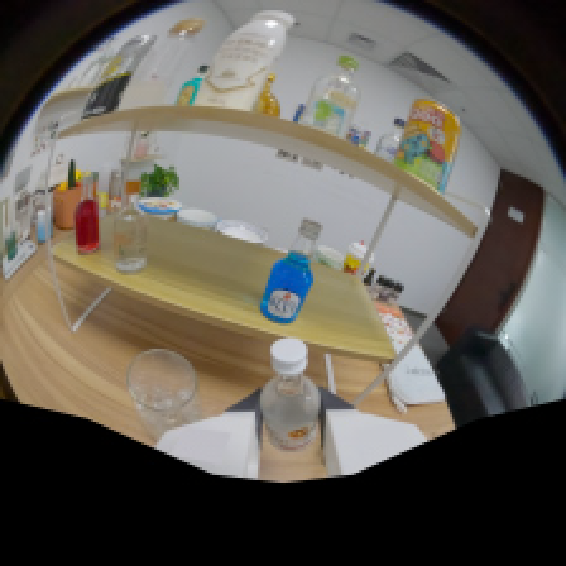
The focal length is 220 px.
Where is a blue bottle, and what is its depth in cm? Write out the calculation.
Pixel: (289, 284)
Edges: (272, 320), (316, 223)
Size in pixels = √((316 − 272)² + (320 − 223)²) = 107 px
True size ≈ 9.7 cm
Depth = focal length × true size / size in pixels = 220 × 9.7 / 107 = 19.9 cm
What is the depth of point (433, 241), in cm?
199.9
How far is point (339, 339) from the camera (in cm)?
22.1
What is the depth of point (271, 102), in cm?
19.5
